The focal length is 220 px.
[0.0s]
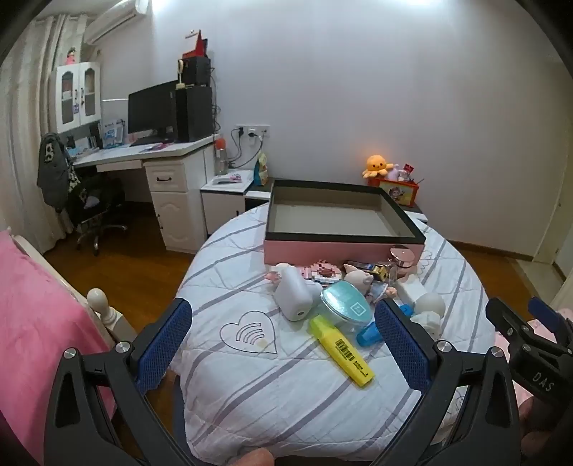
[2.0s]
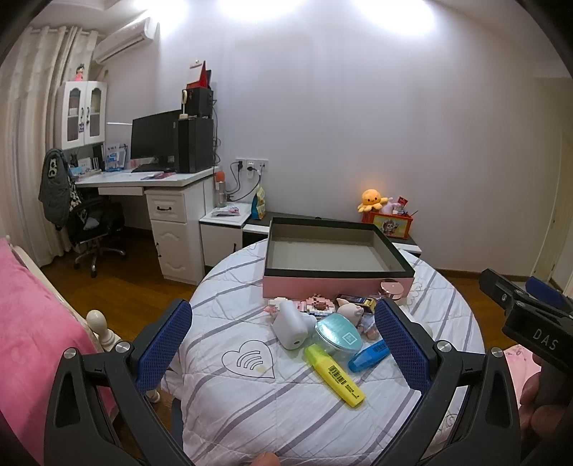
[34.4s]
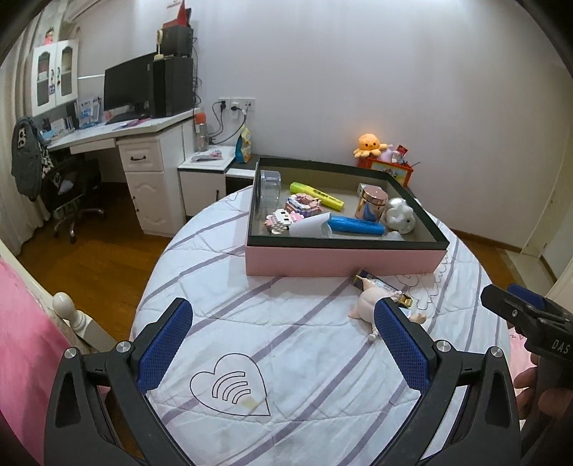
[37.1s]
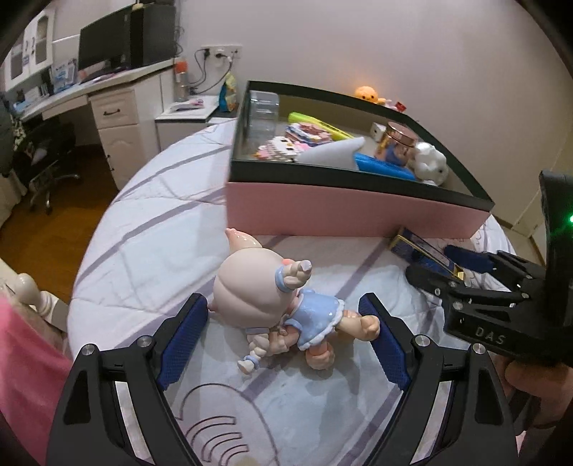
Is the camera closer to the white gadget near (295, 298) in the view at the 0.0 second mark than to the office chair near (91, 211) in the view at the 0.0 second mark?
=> Yes.
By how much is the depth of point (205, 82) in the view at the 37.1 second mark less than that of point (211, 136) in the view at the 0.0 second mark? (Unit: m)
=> 0.29 meters.
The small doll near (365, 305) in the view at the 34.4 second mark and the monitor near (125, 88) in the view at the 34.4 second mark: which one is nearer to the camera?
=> The small doll.
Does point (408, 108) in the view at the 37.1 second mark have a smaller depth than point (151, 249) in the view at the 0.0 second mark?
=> Yes.
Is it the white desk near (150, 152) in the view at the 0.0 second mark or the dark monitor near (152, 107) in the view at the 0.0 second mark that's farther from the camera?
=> The dark monitor.
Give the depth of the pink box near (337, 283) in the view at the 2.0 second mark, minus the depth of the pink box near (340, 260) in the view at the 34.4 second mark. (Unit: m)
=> 0.11 meters.
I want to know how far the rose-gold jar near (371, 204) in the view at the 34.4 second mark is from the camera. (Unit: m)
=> 0.33 meters.
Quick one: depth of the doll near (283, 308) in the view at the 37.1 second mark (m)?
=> 0.09 meters.
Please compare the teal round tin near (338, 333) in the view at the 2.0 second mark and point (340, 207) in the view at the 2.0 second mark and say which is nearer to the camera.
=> The teal round tin near (338, 333) in the view at the 2.0 second mark.
